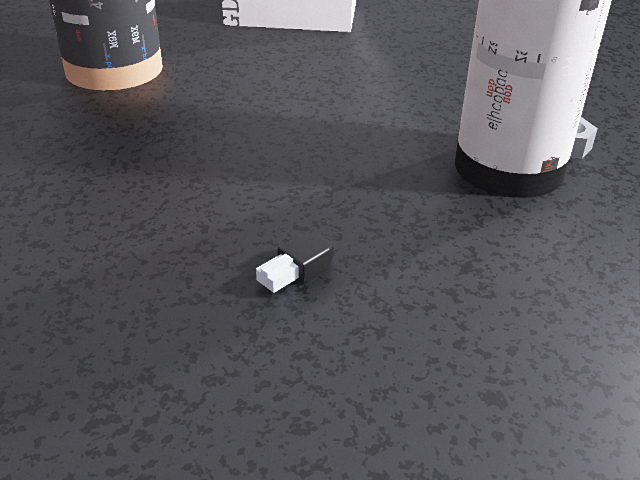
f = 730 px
**Question:** How much larger is the depth of the surface at x=585, y=75 than that of the surface at x=266, y=347? (in inches) Digits only.
**Answer:** 2.1

**Question:** Could you estimate how far the plug at x=297, y=261 is from the camera? (in inches) Digits only.
**Answer:** 12.6

**Question:** Need the closer of the surface at x=74, y=407 and the surface at x=563, y=140 to the camera.
**Answer:** surface at x=74, y=407

**Question:** Which object lies further away from the lens, the surface at x=522, y=165 or the surface at x=73, y=35?
**Answer:** surface at x=73, y=35

**Question:** In the actual world, the plug at x=297, y=261 is how far from the surface at x=563, y=140? (in inches) Digits only.
**Answer:** 6.0

**Question:** the depth at the surface at x=48, y=26? (in inches) Digits only.
**Answer:** 21.8

**Question:** Q: distance between the surface at x=266, y=347 and the surface at x=74, y=407? (in inches) Digits only.
**Answer:** 3.0

